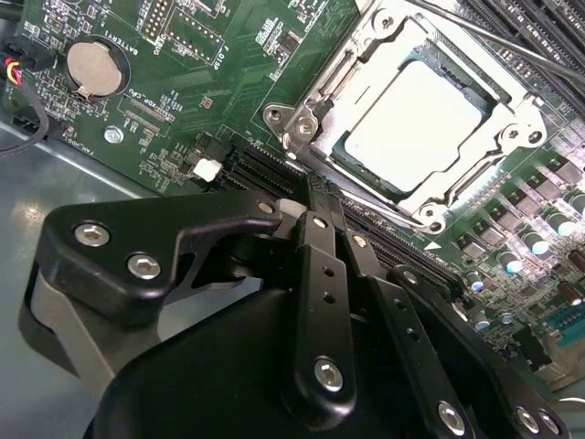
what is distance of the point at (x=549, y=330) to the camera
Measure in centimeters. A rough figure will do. 21 centimeters
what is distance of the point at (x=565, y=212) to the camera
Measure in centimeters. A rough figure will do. 17 centimeters
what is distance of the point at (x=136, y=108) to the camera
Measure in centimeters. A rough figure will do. 15 centimeters
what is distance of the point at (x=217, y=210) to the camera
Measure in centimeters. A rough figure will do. 10 centimeters
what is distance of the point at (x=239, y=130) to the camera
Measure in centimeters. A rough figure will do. 15 centimeters
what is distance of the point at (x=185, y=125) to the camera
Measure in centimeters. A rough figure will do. 15 centimeters
